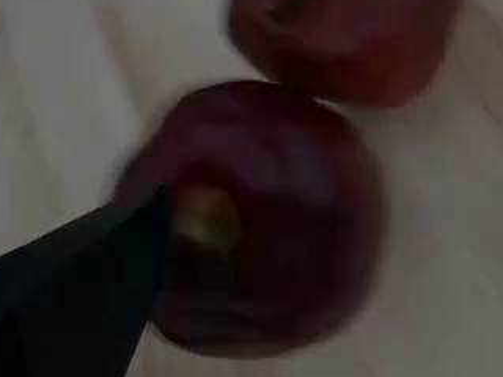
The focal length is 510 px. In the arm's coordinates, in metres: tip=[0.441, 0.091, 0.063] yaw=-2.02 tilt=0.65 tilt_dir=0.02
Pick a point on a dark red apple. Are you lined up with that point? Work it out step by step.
Dark red apple: at (260, 159)
Where the gripper would land if lowered straight down: (369, 205)
Gap right in the picture ≈ -0.022 m
Gap up in the picture ≈ 0.011 m
Picture right, in the arm's axes = (cos(yaw), sin(yaw)) = (cos(-2.02), sin(-2.02)) = (-0.434, -0.901)
Picture up, in the arm's axes = (-sin(yaw), cos(yaw)) = (0.901, -0.434)
Move = gap right * picture right + gap up * picture up = -0.022 * (-0.434, -0.901) + 0.011 * (0.901, -0.434) = (0.019, 0.015) m
New position = tip + move = (0.441, 0.091) + (0.019, 0.015) = (0.460, 0.106) m
Length of the move = sqrt(0.019^2 + 0.015^2) = 0.024 m
Lined up (within 0.02 m)? 0.024 >= 0.02, so no
